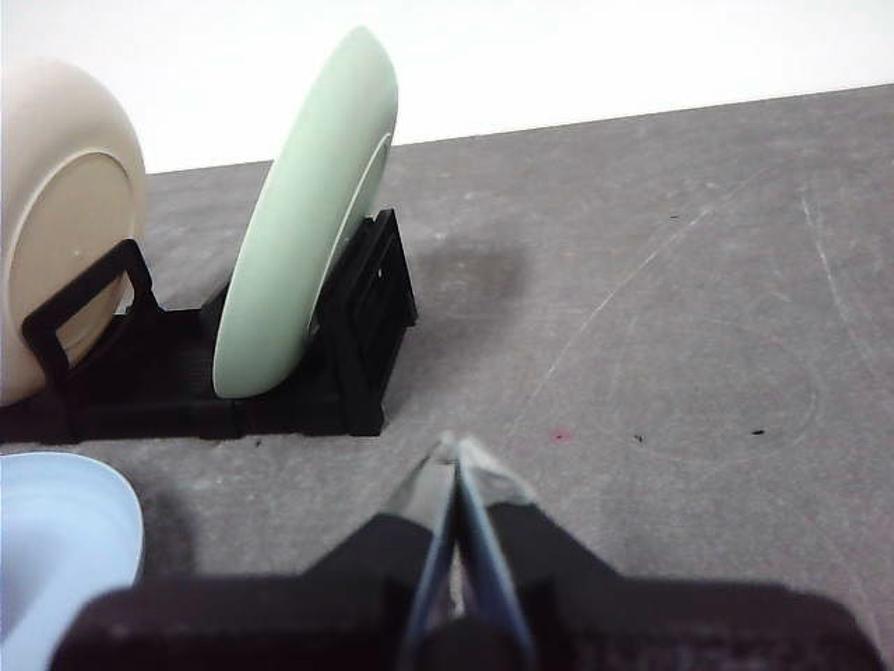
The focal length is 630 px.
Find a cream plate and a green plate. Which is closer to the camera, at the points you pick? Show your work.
Cream plate: at (64, 210), depth ≈ 33.0 cm
Green plate: at (301, 210), depth ≈ 24.2 cm
Depths: 24.2 < 33.0
Closer to the camera: green plate
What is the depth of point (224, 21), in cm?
72.0
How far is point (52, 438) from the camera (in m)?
0.361
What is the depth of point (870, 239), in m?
0.415
